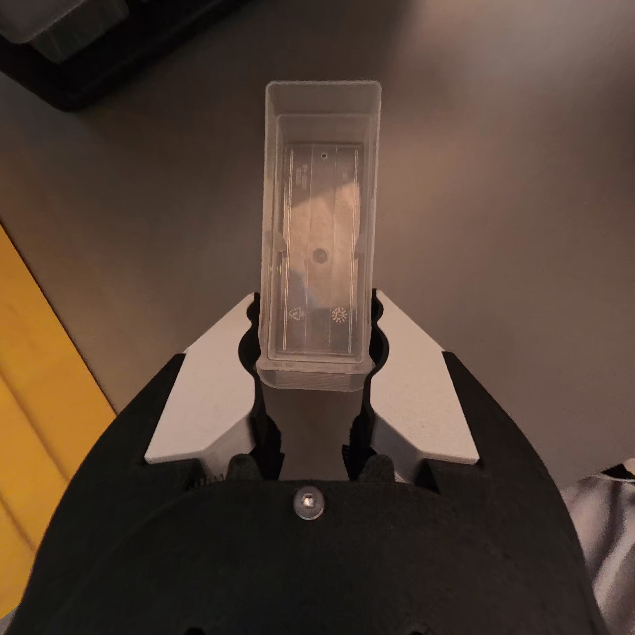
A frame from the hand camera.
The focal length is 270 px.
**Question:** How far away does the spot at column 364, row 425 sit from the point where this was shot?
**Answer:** 182 mm

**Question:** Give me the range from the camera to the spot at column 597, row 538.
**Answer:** 206 mm

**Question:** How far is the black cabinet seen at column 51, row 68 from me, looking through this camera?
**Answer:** 145 mm

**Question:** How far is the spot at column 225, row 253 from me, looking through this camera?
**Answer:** 176 mm

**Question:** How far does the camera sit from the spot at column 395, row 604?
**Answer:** 39 mm

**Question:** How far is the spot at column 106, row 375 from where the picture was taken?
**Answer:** 188 mm

